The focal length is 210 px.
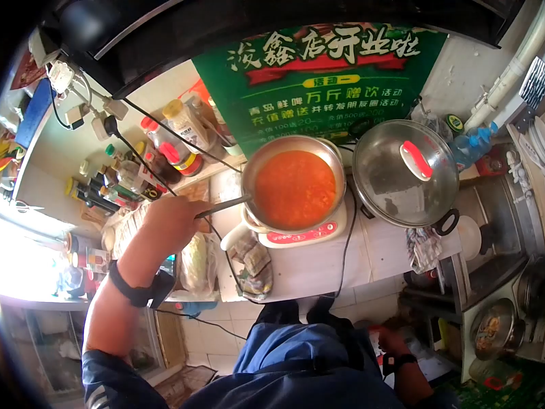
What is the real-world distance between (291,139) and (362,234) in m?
0.376

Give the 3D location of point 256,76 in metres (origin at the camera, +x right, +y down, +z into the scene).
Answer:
(-0.045, -0.286, 0.409)

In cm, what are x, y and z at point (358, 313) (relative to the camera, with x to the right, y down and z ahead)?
(56.8, 75.9, 121.3)

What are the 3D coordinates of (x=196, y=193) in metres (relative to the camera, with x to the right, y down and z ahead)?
(-0.292, -0.042, 0.772)

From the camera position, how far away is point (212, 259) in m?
0.655

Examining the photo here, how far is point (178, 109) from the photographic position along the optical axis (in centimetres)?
50.8

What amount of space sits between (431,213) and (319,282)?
409 mm

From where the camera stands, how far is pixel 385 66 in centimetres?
38.1

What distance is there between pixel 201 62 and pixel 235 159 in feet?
1.427

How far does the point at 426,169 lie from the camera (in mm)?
399

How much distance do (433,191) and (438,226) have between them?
0.152 meters

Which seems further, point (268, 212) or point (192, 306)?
point (192, 306)

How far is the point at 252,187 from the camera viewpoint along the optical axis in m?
0.629

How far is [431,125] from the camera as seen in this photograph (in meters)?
0.504

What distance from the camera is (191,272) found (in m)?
0.608

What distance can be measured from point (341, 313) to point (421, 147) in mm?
1145

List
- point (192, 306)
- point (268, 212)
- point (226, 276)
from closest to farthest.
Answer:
point (268, 212) < point (226, 276) < point (192, 306)

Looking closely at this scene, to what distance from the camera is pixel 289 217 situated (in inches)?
23.19

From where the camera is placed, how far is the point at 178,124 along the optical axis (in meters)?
0.564

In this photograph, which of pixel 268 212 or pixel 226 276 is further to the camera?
pixel 226 276

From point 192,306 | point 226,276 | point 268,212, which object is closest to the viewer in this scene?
point 268,212

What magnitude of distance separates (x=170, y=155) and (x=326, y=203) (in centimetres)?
52.5

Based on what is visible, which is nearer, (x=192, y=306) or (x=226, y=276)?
(x=226, y=276)
